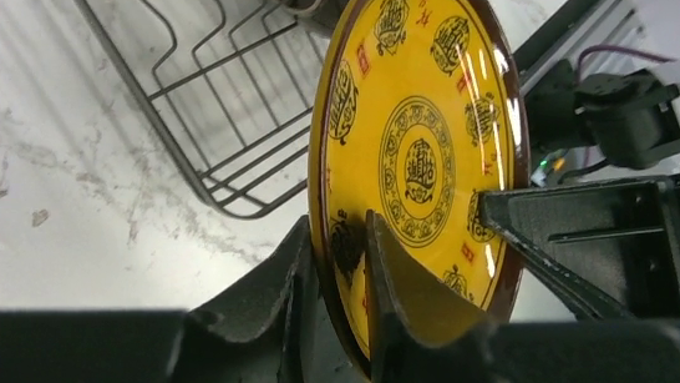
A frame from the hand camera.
**How far do I need to slide sideways to line up with the rack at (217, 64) (inches)? No need to be exact.**
left 4 inches

**How far do I need to slide sideways to line up with the black-yellow plate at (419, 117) (inches)? No need to be exact.**
right 1 inch

**Ignoring left-right and up-down, how far ahead of the fingers along the gripper's pointing direction is the rack (inches)? No need to be exact.**
8 inches

**find the forward offset of the black-yellow plate from the fingertips along the gripper's axis
Report lengths in inches. No need to be exact.**
2 inches

